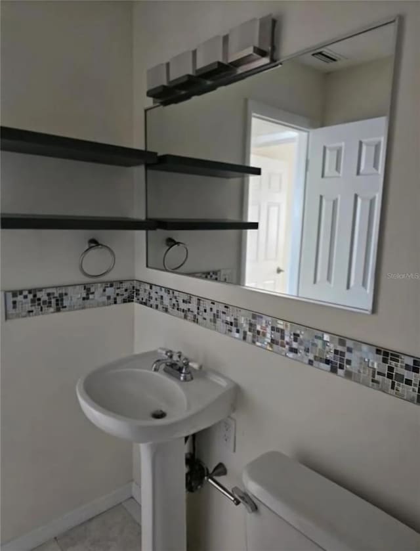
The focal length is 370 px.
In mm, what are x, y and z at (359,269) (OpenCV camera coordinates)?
(411, -16, 1027)

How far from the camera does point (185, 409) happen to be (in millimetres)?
1294

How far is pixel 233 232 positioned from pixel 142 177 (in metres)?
0.60

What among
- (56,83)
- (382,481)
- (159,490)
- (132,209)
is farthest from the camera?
(132,209)

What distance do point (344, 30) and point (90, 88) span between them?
1115mm

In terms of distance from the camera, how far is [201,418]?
1.26m

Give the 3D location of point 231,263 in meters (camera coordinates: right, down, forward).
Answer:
(0.08, -0.05, 1.46)

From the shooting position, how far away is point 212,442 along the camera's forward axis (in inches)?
60.2

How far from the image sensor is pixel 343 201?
107 cm

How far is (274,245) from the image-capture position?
1291mm

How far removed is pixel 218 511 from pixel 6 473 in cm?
92

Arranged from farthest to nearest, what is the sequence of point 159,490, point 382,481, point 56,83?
point 56,83, point 159,490, point 382,481

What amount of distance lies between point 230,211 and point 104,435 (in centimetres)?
129

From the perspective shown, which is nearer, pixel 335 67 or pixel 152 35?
pixel 335 67

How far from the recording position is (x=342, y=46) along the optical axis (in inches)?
40.6

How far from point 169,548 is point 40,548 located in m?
0.74

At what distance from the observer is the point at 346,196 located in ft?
3.47

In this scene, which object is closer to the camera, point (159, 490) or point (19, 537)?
point (159, 490)

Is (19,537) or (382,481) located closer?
(382,481)

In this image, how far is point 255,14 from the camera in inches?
48.4

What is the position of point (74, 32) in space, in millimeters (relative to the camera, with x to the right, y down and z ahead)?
(-576, -1032, 1593)

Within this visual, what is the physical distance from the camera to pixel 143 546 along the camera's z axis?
4.63 feet

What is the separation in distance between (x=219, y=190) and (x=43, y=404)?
123 centimetres
